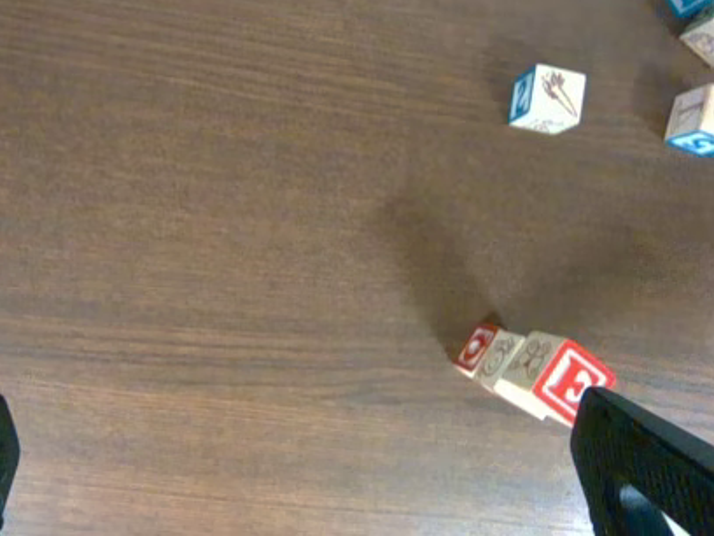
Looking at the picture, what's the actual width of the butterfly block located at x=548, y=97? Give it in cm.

3.8

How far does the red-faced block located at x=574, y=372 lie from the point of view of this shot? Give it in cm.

25.1

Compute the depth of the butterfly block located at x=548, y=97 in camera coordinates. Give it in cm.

32.5

